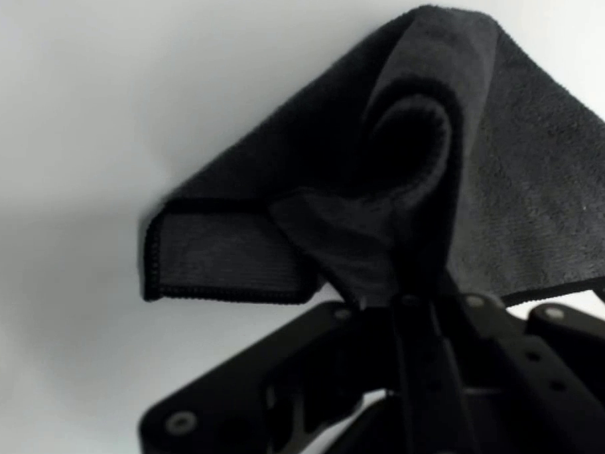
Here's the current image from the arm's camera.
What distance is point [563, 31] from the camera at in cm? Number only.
26.6
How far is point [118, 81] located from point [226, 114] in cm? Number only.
4.4
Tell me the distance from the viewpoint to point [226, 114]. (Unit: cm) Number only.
21.1
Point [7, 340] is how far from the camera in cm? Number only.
18.5
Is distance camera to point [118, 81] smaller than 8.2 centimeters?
No
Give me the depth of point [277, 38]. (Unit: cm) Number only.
21.9
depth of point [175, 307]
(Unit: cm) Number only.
20.2
